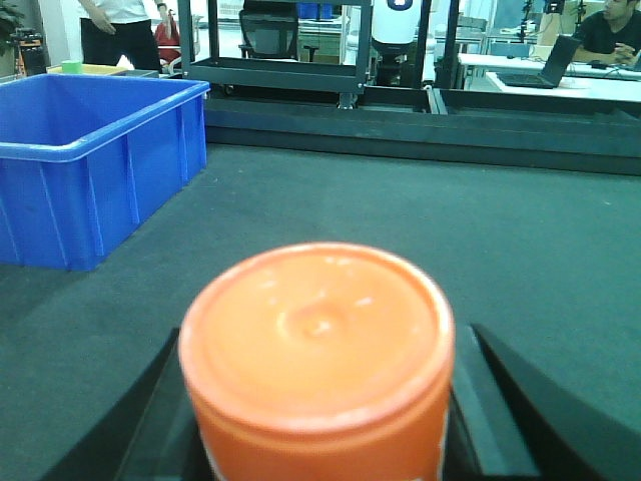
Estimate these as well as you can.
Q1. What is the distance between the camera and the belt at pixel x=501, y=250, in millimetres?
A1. 740

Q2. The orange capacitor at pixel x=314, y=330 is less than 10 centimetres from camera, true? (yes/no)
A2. Yes

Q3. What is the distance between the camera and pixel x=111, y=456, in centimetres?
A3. 7.2

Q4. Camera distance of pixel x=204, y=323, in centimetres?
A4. 8.9

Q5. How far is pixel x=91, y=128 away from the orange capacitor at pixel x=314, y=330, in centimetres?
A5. 103.4

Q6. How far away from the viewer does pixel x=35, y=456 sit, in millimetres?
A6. 400

